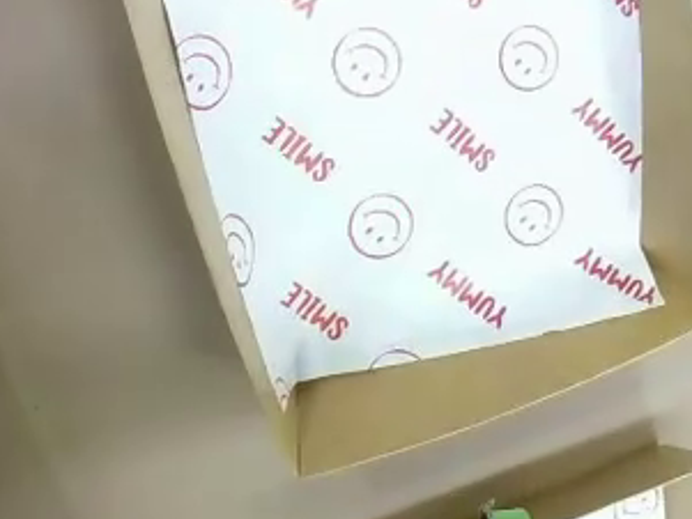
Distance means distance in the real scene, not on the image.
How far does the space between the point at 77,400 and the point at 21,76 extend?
0.290 ft

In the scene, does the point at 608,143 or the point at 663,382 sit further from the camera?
the point at 663,382

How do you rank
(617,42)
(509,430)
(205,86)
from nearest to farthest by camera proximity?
(205,86)
(617,42)
(509,430)

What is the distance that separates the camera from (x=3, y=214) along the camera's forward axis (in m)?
0.197

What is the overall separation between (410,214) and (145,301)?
0.074 meters

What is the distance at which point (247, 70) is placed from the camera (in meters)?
0.200

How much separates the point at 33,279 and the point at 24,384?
0.101ft

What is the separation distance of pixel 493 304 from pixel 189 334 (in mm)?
86

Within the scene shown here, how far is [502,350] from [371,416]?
0.152 ft

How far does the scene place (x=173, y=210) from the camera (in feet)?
0.681

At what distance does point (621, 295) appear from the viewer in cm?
24.4

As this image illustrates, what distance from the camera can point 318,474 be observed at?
205mm

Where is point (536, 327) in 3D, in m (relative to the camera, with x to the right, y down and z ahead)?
(0.057, 0.020, 0.242)

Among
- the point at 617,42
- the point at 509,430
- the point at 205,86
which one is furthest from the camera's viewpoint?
the point at 509,430

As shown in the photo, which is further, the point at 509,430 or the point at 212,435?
the point at 509,430

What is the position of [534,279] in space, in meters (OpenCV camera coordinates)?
(0.055, 0.005, 0.237)

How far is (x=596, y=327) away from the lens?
0.242 meters

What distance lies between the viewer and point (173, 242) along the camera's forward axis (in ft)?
0.689

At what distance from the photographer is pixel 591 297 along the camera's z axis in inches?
9.59

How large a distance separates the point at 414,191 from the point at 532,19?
0.186 feet

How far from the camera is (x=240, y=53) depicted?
0.651 ft

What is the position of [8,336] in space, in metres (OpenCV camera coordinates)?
(-0.089, 0.020, 0.207)

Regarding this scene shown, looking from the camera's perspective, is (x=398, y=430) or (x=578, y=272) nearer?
(x=398, y=430)
